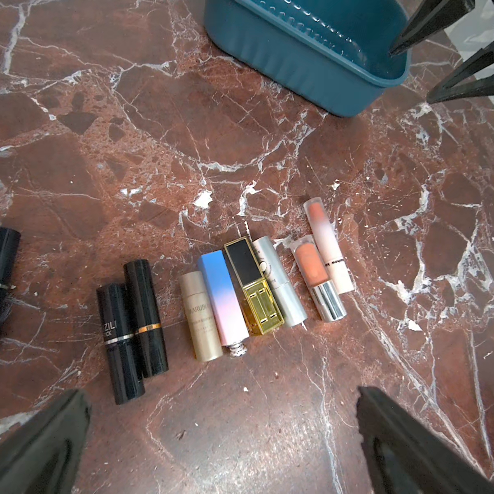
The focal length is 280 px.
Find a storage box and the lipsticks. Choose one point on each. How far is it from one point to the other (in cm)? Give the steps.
Storage box: at (298, 59), depth: about 29.5 cm
Lipsticks: at (222, 296), depth: about 22.1 cm
Offset across the image: about 23.8 cm
Depth offset = 29.5 - 22.1 = 7.4 cm
Total distance = sqrt(offset across the image^2 + depth offset^2) = sqrt(23.8^2 + 7.4^2) = 24.9 cm
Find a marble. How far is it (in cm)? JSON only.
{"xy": [84, 127], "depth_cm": 24.9}
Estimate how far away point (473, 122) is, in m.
0.442
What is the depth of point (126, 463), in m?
0.187
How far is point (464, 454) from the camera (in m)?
0.259
